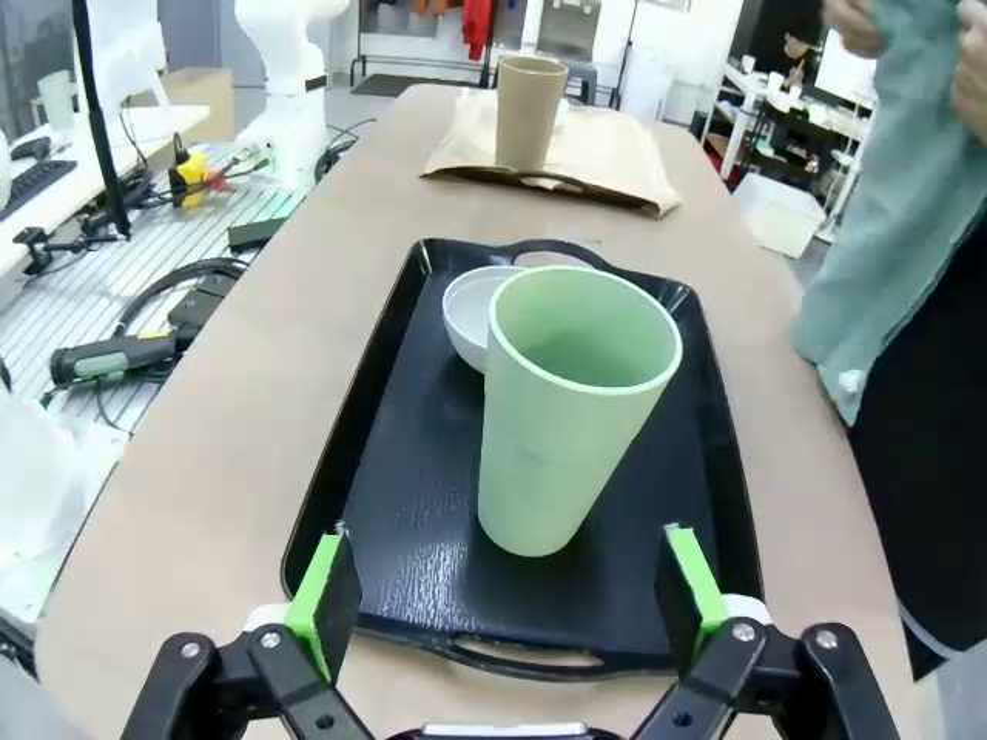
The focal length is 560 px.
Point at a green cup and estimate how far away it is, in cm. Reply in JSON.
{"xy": [571, 407], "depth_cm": 21.9}
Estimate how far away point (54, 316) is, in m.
0.63
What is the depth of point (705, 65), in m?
3.73
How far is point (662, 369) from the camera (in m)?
0.25
